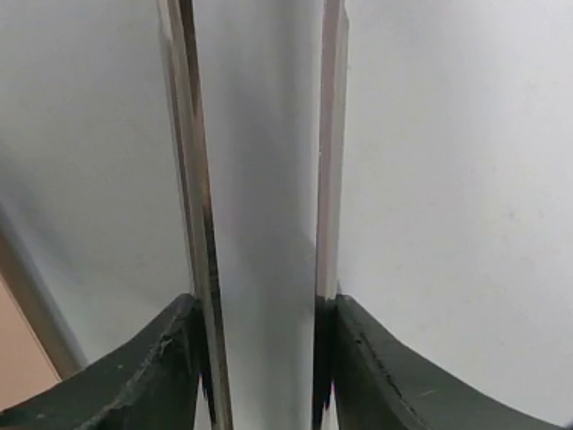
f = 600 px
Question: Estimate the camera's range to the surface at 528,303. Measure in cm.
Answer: 14.7

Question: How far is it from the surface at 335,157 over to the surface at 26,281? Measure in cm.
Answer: 8.2

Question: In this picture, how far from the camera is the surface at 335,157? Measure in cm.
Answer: 13.9

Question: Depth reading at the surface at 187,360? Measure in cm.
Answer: 12.1

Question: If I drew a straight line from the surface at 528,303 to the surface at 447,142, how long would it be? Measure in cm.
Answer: 4.6

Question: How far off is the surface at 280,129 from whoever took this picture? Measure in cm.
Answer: 13.8

